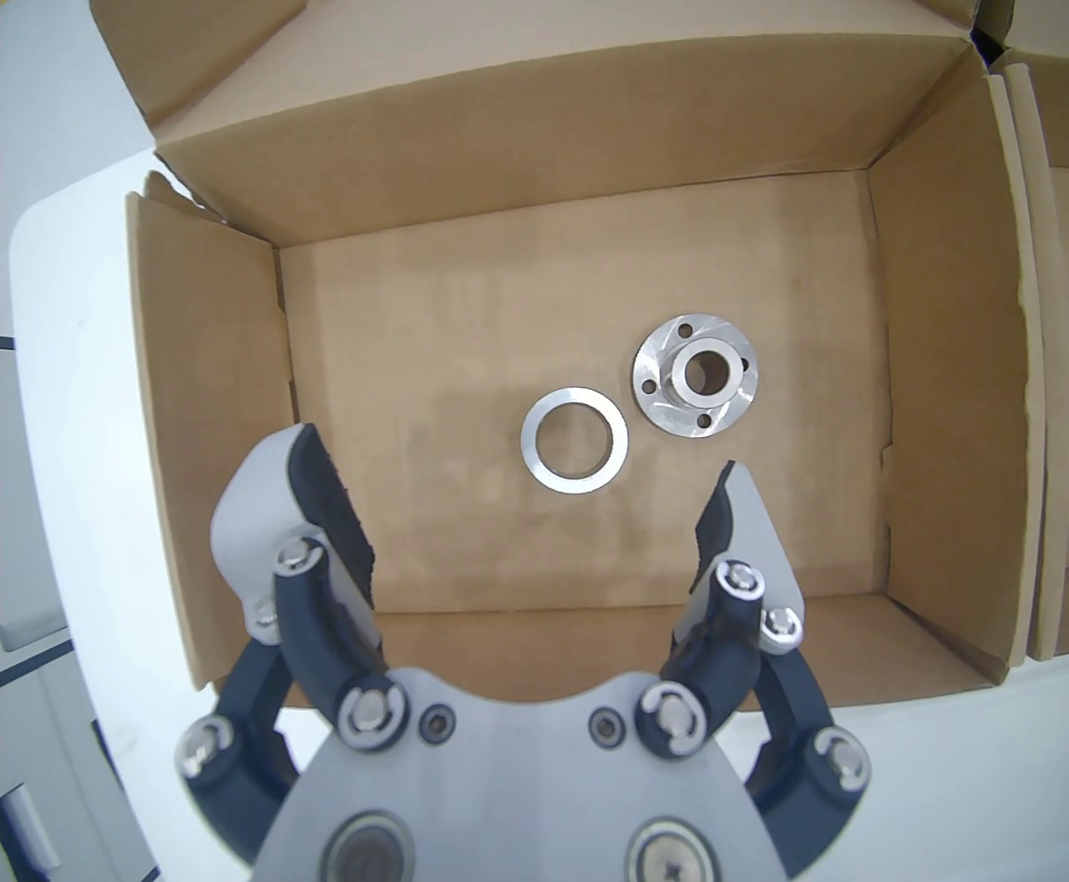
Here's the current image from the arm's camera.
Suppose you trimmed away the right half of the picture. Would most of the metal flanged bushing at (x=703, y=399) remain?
No

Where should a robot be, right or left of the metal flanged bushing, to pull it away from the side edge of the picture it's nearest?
Left

